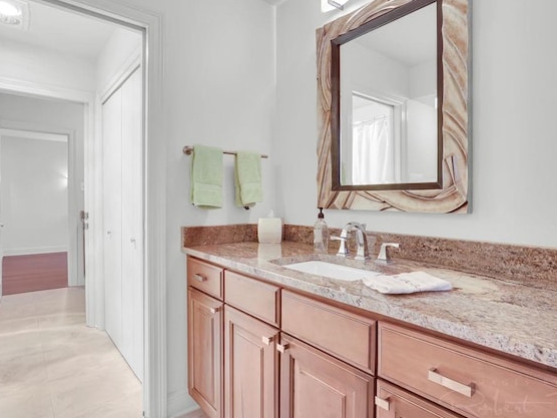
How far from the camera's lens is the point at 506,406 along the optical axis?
0.66m

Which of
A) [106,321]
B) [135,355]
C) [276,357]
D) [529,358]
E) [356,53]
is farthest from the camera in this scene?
[106,321]

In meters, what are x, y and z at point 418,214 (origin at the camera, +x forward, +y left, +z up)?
(1.44, -0.59, -0.02)

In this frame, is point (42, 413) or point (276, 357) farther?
point (42, 413)

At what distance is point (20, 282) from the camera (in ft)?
14.5

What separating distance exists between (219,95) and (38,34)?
1.77 metres

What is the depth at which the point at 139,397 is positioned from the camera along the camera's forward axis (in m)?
1.96

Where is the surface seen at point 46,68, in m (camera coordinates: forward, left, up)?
(2.75, 1.96, 1.18)

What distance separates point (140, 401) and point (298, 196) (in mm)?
1496

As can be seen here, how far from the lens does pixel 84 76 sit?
293 centimetres

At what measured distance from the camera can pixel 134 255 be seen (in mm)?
2188

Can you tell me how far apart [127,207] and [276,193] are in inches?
41.9

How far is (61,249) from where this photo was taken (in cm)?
700

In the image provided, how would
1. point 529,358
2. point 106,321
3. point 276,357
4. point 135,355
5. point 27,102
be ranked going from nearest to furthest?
point 529,358 → point 276,357 → point 135,355 → point 106,321 → point 27,102

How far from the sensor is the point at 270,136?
214 cm

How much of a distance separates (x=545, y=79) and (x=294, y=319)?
43.7 inches

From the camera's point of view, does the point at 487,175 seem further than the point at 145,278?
No

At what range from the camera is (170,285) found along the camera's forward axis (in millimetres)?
1756

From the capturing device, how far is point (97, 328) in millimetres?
2935

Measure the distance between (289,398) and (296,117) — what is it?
4.79ft

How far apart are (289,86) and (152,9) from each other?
839 millimetres

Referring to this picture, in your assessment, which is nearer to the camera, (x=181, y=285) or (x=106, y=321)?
(x=181, y=285)

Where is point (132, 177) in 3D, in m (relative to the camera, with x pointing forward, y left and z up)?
(2.22, 0.98, 0.21)
